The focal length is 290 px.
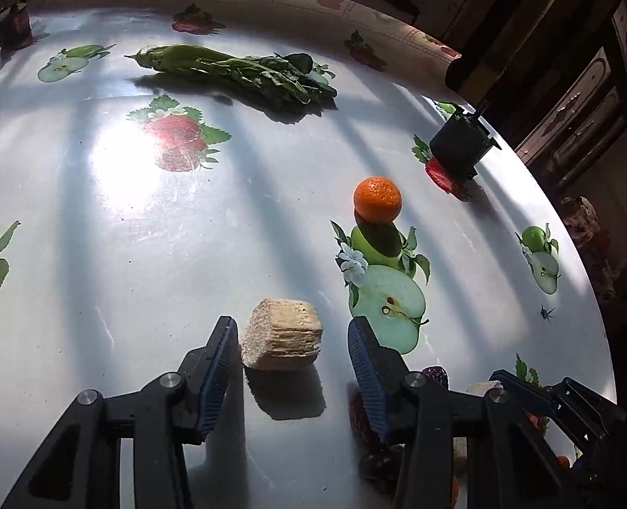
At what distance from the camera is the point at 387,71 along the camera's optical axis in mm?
390

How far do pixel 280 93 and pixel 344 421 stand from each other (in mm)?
234

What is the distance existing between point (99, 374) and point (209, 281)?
69 mm

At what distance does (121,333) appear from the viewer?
0.340ft

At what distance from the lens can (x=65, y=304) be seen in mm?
96

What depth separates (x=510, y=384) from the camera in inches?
5.94

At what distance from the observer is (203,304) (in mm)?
126

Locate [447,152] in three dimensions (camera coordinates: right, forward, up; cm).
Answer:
(14.6, 27.9, 10.8)

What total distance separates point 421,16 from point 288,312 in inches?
53.53

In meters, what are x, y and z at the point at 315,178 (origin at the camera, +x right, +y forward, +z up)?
(0.002, 0.196, 0.052)

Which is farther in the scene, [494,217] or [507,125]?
[507,125]

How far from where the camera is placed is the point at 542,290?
26.0 centimetres

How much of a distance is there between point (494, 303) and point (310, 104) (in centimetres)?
24.0

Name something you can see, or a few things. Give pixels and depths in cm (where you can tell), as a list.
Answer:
- small dark jar (13, 24)
- mandarin (376, 199): 17.8 cm
- beige cube-shaped chunk (283, 340): 10.1 cm
- tablecloth (128, 221): 12.8 cm

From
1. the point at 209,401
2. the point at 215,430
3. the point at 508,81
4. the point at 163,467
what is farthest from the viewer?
the point at 508,81

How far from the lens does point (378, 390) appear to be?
0.250 ft

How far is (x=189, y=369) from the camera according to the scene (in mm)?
79

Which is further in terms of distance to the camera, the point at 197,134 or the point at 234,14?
the point at 234,14
